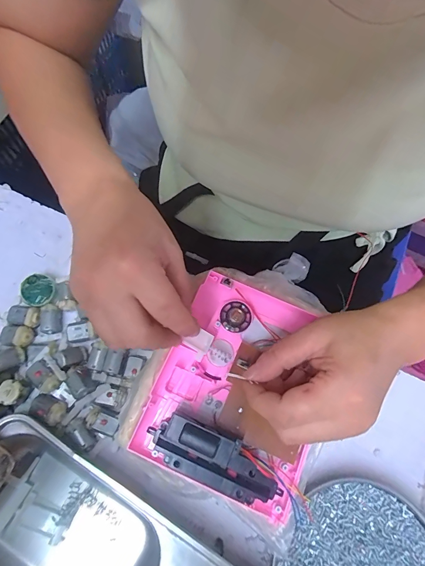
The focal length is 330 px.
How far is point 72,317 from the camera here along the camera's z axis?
1.080 ft

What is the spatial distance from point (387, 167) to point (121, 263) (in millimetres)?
187

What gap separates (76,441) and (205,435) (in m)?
0.120

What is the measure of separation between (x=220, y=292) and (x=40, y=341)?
0.580 ft

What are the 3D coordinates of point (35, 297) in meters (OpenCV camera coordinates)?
(-0.170, 0.014, 0.316)

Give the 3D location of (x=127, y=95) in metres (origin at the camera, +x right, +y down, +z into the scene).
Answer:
(-0.206, -0.452, 0.794)

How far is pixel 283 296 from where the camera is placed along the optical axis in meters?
0.303

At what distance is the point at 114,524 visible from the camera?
0.274m

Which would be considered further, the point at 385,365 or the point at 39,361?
the point at 39,361

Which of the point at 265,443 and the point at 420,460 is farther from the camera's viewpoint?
the point at 420,460

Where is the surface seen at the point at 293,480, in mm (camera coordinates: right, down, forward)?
(63, 152, 254)

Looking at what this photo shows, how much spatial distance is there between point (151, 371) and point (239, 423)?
0.083m

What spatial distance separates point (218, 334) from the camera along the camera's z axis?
298mm

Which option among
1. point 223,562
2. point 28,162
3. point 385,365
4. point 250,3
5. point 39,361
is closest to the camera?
point 250,3

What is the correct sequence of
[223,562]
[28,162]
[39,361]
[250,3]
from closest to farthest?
[250,3]
[223,562]
[39,361]
[28,162]

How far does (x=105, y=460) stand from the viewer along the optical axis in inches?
11.12

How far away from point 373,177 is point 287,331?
0.145m

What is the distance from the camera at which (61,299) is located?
0.318 m

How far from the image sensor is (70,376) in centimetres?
28.7

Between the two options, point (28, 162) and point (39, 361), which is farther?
point (28, 162)

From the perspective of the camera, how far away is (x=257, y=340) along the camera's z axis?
0.300 metres

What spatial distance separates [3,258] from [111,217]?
0.658 feet

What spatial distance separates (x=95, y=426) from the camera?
0.281 metres
